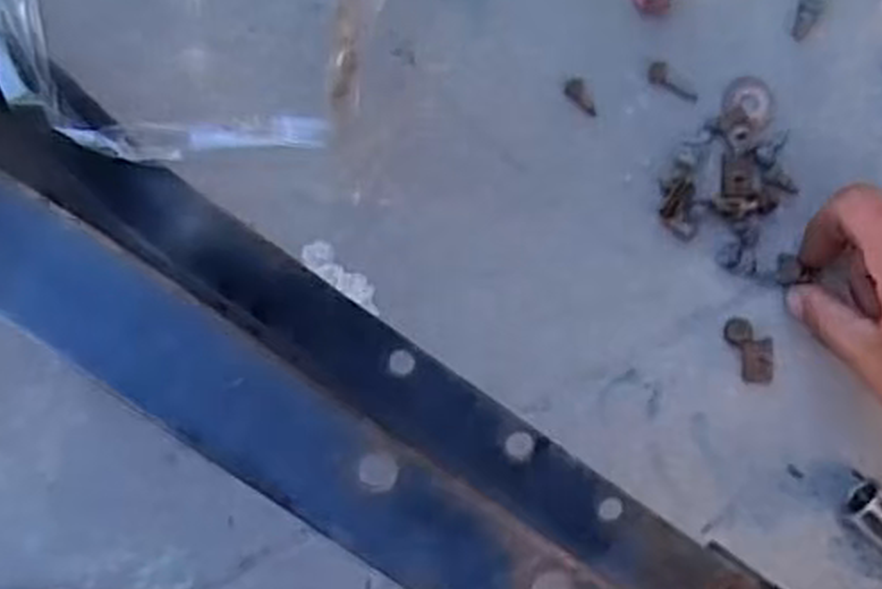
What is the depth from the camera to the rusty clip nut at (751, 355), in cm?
47.0
